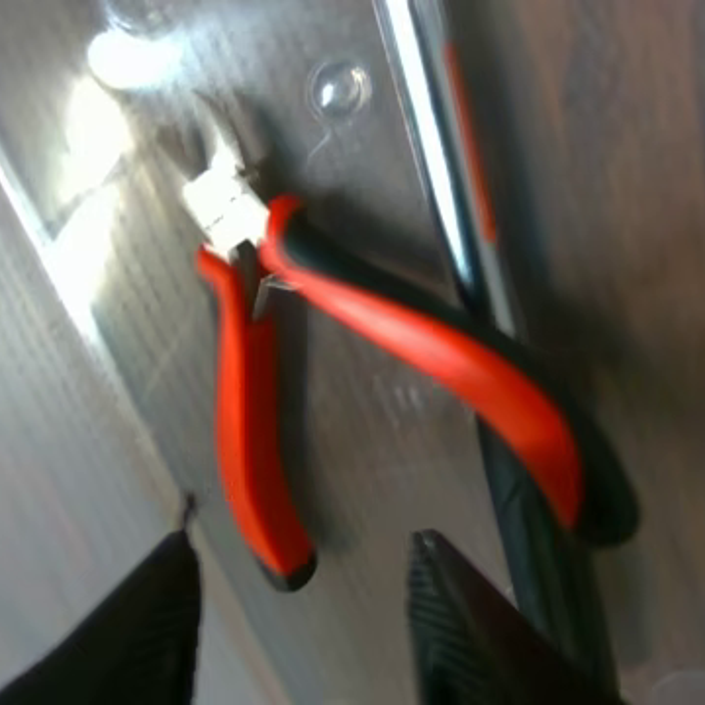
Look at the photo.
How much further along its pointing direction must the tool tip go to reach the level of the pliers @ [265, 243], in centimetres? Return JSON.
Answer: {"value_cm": 4.2}
